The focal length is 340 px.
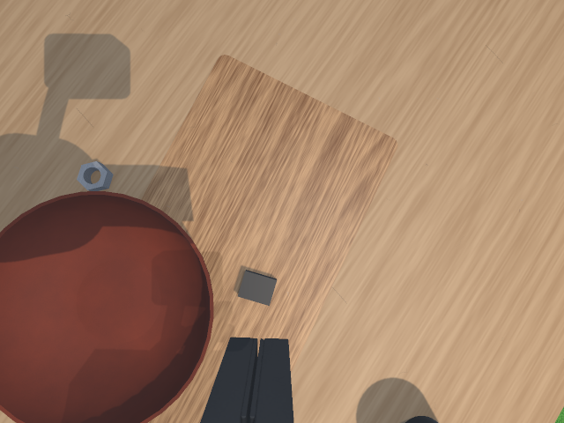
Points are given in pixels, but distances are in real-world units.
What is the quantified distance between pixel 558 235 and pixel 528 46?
0.693 ft

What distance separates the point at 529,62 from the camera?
0.372 m

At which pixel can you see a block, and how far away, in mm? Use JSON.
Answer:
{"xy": [257, 287], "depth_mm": 323}

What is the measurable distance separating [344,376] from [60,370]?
0.265 metres

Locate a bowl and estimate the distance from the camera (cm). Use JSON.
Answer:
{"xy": [99, 311], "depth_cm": 32.3}

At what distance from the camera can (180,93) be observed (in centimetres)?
35.0

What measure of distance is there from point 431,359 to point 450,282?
0.264 ft

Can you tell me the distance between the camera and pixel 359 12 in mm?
367

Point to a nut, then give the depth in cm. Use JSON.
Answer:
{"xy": [87, 174], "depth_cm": 33.2}

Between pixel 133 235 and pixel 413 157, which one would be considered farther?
pixel 413 157

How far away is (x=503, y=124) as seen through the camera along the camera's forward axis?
0.364 m

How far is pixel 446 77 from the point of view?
1.199 ft

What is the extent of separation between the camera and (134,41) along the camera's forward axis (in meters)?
0.353

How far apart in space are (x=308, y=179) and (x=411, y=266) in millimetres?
139

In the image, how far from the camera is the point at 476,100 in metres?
0.365

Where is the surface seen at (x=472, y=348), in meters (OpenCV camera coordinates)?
(0.194, 0.140, 0.341)

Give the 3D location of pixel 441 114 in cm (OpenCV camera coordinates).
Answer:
(17.3, -10.5, 36.2)

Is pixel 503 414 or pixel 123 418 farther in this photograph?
pixel 503 414

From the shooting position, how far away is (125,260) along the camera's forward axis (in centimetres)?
32.8
